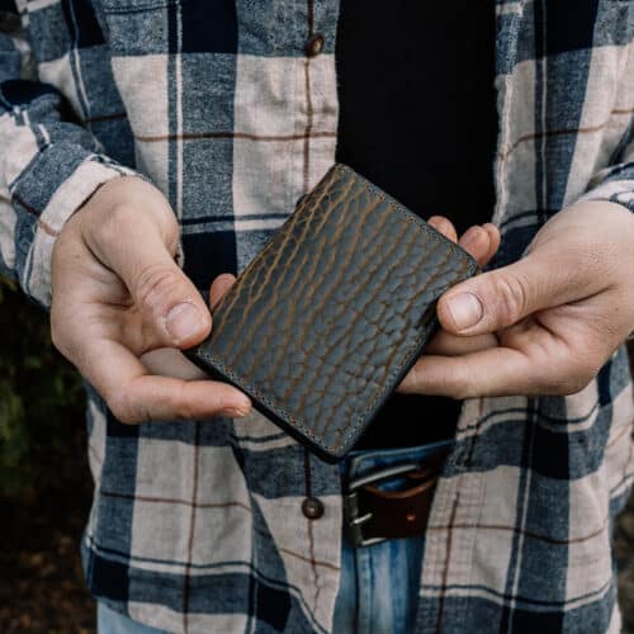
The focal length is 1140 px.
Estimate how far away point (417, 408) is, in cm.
62.4
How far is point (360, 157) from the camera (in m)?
0.599
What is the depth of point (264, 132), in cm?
57.8
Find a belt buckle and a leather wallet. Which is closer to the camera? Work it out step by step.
Belt buckle: pixel (354, 509), depth ≈ 62.1 cm
Leather wallet: pixel (332, 312), depth ≈ 54.4 cm
Depths: 54.4 < 62.1
Closer to the camera: leather wallet
